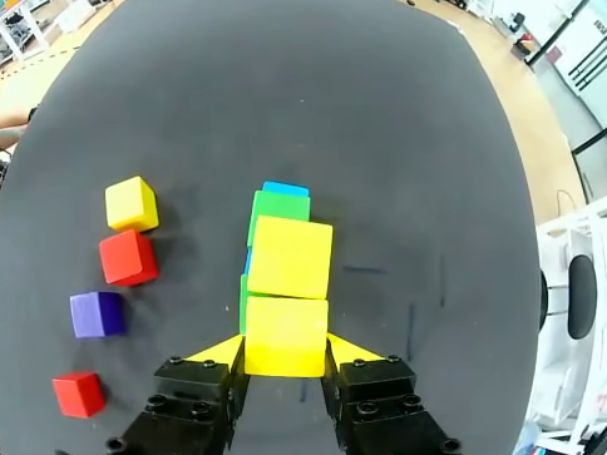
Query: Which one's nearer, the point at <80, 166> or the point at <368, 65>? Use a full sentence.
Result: Comparing the point at <80, 166> with the point at <368, 65>, the nearer to the camera is the point at <80, 166>.
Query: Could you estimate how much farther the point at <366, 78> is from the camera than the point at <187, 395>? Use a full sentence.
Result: Compared with the point at <187, 395>, the point at <366, 78> is farther from the lens by 0.195 m.
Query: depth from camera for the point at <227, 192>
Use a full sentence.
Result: The camera sees the point at <227, 192> at a depth of 0.195 m.
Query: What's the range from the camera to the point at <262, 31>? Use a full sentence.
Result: Seen from the camera, the point at <262, 31> lies at a depth of 0.258 m.
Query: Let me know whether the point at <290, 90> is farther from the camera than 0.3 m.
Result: no
